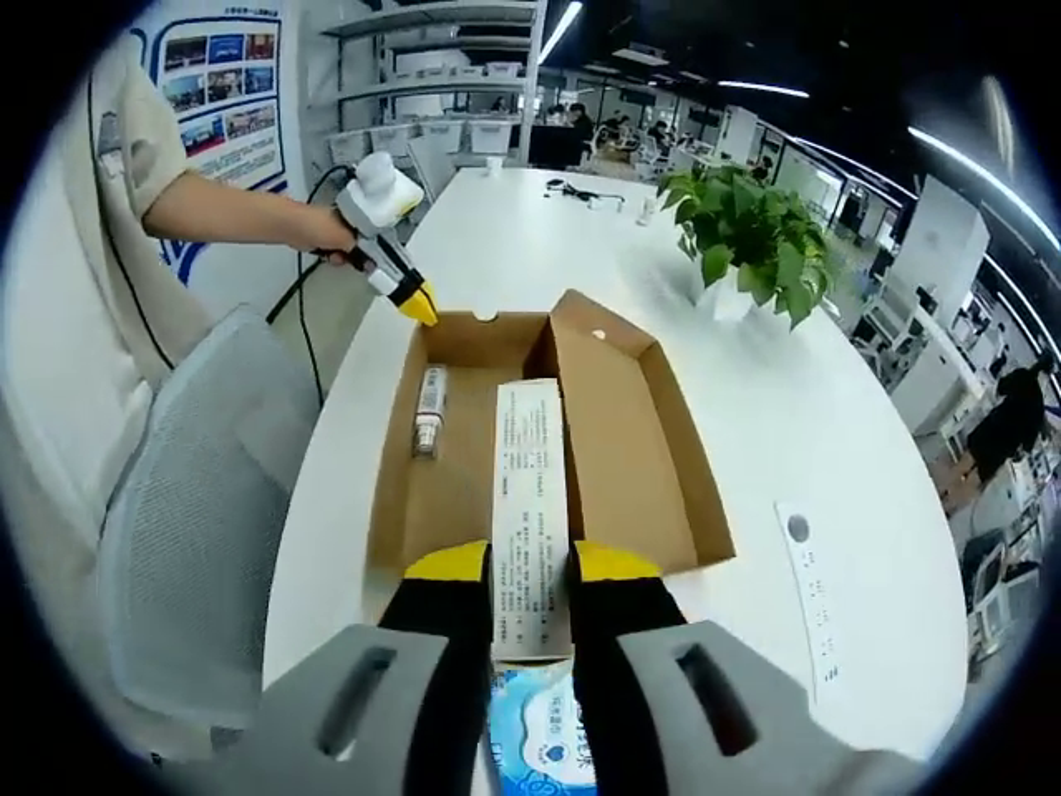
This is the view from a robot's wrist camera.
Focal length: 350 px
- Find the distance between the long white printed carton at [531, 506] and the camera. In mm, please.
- About 121 millimeters from the camera.
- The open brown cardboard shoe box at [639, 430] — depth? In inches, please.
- That's 15 inches.
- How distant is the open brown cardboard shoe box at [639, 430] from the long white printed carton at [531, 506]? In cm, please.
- Best guess: 28 centimeters.
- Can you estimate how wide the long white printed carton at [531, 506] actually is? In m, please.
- Just about 0.03 meters.
